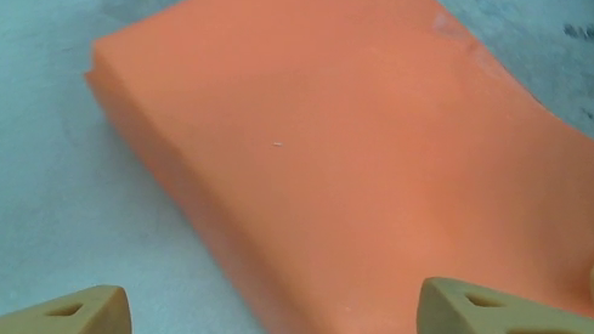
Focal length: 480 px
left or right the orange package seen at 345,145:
Right.
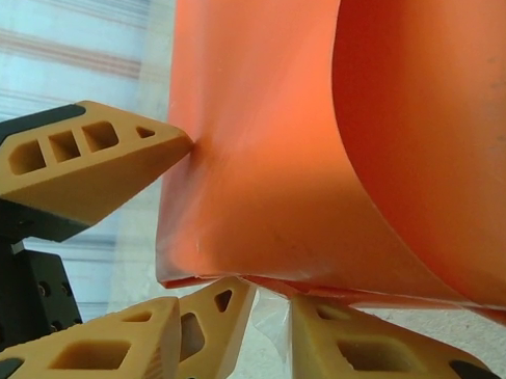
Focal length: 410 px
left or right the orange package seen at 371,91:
Right.
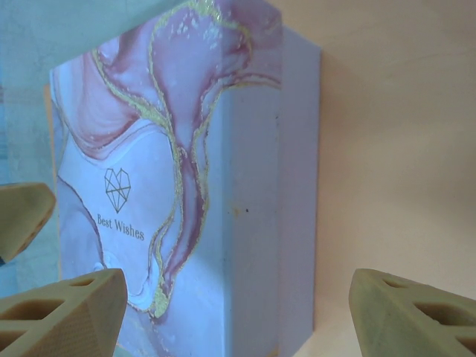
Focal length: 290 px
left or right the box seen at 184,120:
Left.
